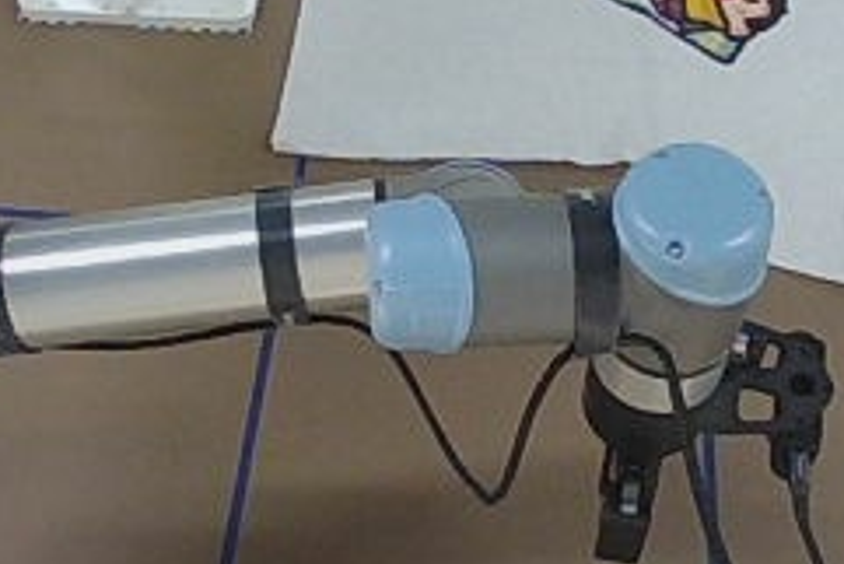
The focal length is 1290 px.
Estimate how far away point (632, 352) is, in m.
0.663
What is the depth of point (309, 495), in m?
1.094
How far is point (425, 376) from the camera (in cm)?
116.0
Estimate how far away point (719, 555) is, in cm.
106.2
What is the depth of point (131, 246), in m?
0.727
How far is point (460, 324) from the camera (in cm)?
61.3
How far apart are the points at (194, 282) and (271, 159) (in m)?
0.591
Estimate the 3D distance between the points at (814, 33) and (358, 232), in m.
0.849
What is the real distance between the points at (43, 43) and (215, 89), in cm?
20.6
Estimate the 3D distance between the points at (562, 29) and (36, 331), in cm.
82.2
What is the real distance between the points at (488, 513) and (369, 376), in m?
0.169
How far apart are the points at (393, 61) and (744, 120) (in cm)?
37.4
